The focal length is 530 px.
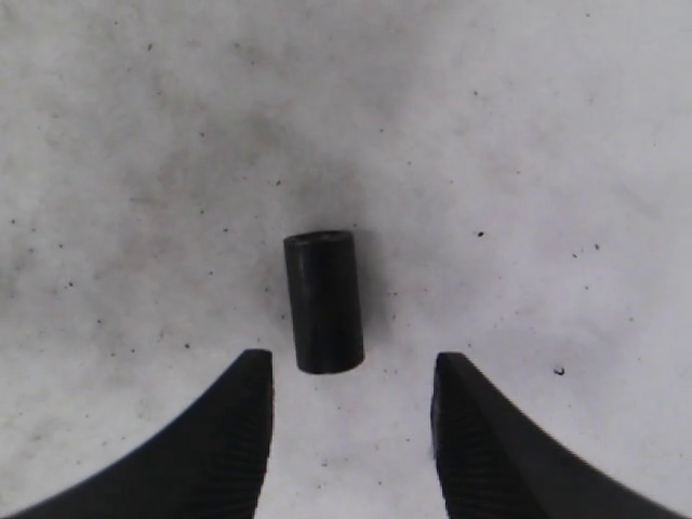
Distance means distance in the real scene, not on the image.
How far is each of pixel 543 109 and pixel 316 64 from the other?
0.198ft

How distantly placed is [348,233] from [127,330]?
65 millimetres

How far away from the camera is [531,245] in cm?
14.5

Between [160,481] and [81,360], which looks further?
[81,360]

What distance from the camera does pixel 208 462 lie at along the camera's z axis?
0.239ft

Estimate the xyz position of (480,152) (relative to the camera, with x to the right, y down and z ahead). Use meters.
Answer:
(0.035, -0.022, 0.141)

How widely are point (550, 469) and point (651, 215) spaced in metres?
0.098

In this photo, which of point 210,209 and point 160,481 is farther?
point 210,209

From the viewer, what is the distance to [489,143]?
0.462ft

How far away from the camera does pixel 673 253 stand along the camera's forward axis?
14.7 cm

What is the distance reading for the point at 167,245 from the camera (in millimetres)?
141

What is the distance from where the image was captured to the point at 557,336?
0.149 m

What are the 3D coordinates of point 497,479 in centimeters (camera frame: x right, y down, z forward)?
(2.2, 3.5, 7.7)

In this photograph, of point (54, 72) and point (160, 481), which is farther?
point (54, 72)

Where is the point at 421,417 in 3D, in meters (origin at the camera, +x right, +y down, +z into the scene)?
(0.021, 0.051, 0.150)

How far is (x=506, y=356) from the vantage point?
14.9 cm

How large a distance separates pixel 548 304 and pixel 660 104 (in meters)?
0.060

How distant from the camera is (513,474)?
7.2 centimetres

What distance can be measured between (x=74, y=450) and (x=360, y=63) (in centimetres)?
12.9

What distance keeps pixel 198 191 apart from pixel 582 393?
119mm

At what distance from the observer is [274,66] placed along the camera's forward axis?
0.136 metres
